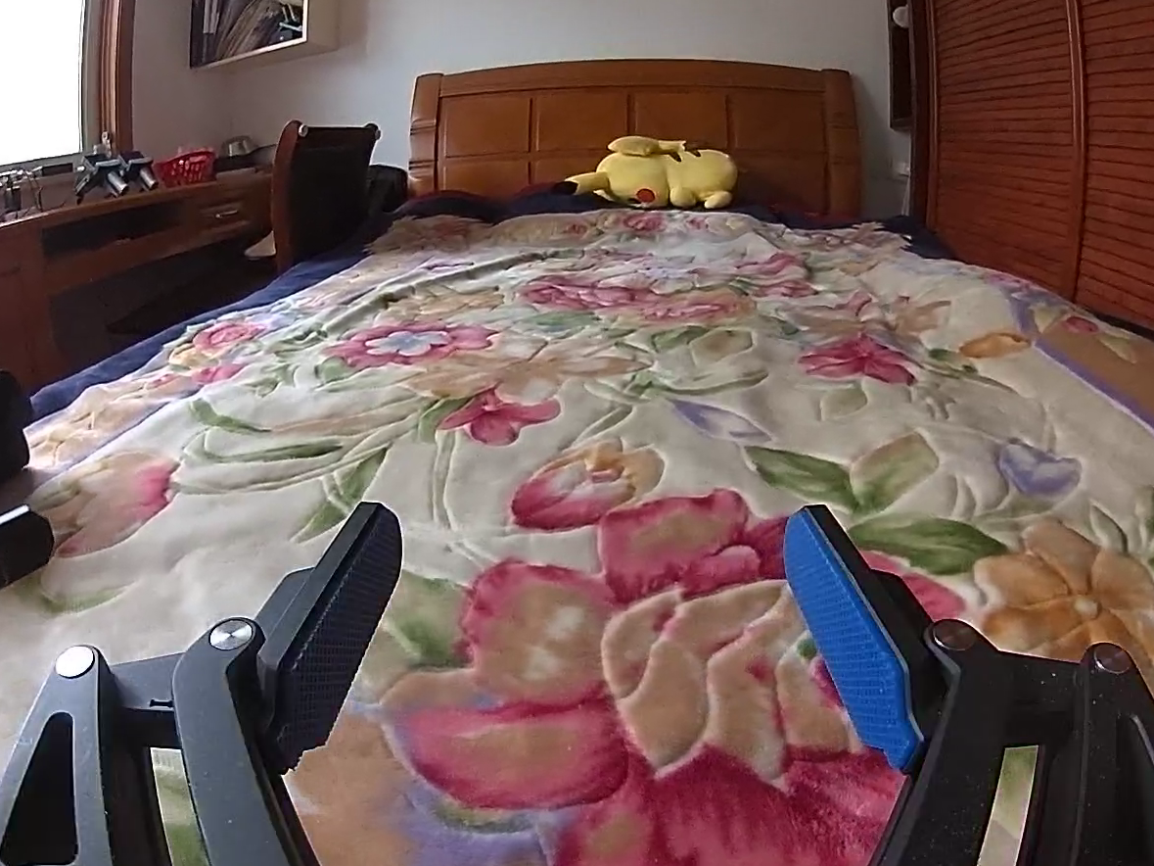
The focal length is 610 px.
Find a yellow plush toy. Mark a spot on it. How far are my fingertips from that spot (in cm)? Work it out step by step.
Where the fingertips would meet: at (596, 521), depth ≈ 12.9 cm
Yellow plush toy: at (654, 174), depth ≈ 159.6 cm
Forward = object depth - fingertip depth = 159.6 - 12.9 = 146.7 cm
Right of the fingertips ≈ 16.9 cm
Down from the fingertips ≈ -52.6 cm
Total distance = √(forward² + right² + down²) = √(146.7² + 16.9² + (-52.6)²) = 156.8 cm
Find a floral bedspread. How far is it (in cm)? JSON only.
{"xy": [594, 741], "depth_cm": 20.7}
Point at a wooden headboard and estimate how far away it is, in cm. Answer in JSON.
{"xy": [501, 130], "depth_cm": 182.0}
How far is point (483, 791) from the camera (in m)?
0.182
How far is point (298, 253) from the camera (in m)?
1.280
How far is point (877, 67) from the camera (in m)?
1.704
